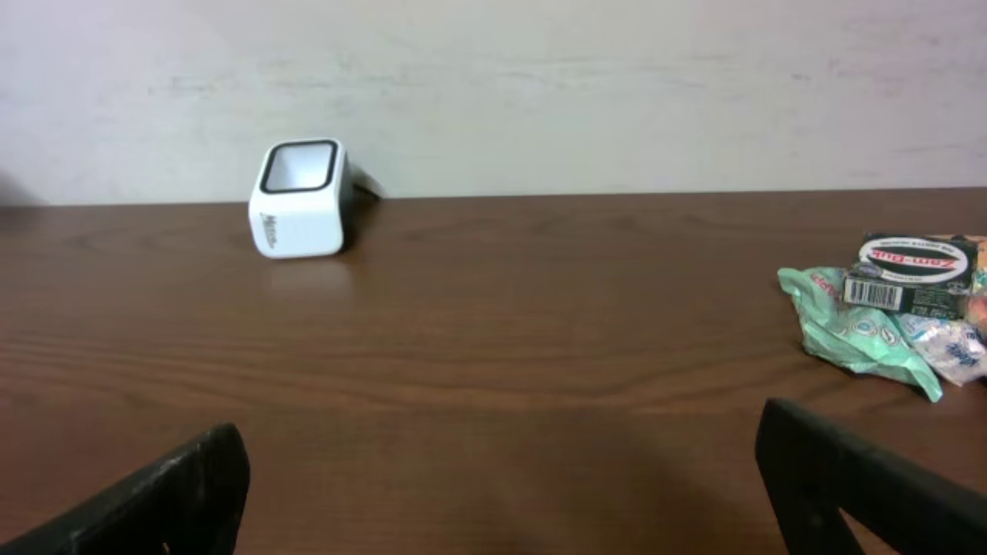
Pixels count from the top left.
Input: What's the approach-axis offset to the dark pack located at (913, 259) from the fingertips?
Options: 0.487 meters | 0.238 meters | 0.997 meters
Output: 0.238 meters
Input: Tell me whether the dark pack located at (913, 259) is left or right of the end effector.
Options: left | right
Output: right
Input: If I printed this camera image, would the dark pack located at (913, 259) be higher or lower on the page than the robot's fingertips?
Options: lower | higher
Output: higher
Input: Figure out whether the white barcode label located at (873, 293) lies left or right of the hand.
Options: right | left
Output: right
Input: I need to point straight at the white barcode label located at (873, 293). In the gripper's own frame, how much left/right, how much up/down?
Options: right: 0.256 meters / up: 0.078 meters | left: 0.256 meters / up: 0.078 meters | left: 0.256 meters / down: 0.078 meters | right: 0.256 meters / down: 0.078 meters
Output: right: 0.256 meters / down: 0.078 meters
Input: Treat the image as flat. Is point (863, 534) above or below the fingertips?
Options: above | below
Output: below
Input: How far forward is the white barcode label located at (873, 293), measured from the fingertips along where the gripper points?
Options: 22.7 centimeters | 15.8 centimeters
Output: 22.7 centimeters
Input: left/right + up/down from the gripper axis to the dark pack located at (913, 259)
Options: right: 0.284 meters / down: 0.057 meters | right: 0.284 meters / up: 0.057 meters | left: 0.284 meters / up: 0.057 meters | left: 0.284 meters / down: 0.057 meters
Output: right: 0.284 meters / down: 0.057 meters
